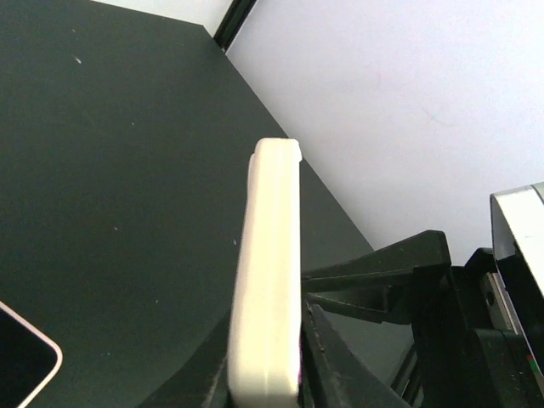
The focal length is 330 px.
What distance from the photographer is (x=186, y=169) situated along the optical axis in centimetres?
42.9

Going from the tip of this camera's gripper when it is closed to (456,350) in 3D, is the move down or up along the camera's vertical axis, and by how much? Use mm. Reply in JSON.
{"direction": "down", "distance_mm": 26}

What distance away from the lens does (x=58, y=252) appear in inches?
11.17

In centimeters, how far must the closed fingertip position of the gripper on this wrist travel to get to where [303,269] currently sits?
35.9

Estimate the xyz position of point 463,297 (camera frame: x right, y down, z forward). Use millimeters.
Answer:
(79, 38, 136)

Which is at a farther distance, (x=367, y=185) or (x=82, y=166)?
(x=367, y=185)

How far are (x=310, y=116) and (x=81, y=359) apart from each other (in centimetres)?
56.4

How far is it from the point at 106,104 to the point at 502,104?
1.800 feet

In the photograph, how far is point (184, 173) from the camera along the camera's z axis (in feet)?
1.382

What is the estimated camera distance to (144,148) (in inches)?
16.03

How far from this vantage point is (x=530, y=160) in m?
0.479

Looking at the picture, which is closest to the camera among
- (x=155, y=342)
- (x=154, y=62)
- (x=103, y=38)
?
(x=155, y=342)

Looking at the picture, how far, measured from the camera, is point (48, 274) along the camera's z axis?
27.0cm

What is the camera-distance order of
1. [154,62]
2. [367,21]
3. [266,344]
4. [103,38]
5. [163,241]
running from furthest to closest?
[367,21], [154,62], [103,38], [163,241], [266,344]

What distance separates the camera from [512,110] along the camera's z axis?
47.8 cm

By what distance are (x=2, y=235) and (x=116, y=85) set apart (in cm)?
25.3

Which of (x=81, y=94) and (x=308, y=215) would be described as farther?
(x=308, y=215)

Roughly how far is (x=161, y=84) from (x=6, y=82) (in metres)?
0.195

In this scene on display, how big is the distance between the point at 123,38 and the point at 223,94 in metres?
0.173

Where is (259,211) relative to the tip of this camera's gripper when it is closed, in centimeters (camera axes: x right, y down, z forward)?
(-0.4, -3.2, -2.0)

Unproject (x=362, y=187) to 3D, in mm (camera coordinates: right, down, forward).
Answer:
(174, -36, 647)

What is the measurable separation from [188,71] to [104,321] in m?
0.430

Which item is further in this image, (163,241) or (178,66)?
(178,66)

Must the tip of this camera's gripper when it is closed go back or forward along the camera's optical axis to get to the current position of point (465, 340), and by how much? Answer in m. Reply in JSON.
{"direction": "forward", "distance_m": 0.034}

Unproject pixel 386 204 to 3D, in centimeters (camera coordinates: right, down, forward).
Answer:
(21.3, -0.3, 62.7)

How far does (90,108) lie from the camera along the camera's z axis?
15.48 inches

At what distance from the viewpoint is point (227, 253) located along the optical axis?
0.389m
